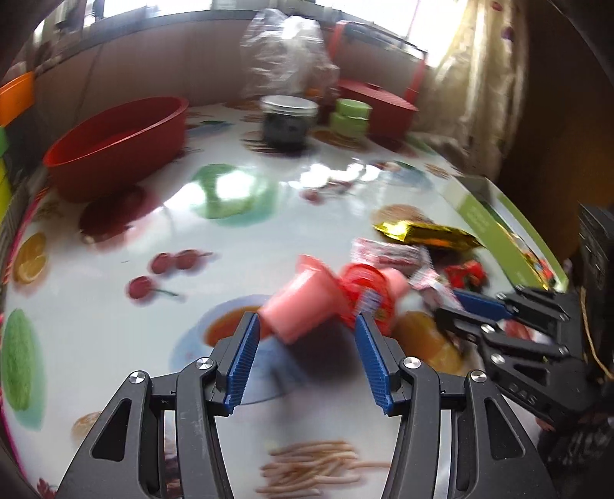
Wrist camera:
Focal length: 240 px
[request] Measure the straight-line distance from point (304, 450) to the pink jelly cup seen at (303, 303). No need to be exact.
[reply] 8 centimeters.
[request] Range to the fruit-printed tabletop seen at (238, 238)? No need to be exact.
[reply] 18 centimeters.
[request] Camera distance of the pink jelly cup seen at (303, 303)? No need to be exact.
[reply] 12 centimeters.
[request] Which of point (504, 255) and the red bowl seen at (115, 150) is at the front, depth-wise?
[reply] The red bowl seen at (115, 150).
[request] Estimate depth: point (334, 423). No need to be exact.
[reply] 11 centimeters.
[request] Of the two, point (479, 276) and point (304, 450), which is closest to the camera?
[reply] Point (304, 450).
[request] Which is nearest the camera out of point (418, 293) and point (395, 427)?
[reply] Point (395, 427).
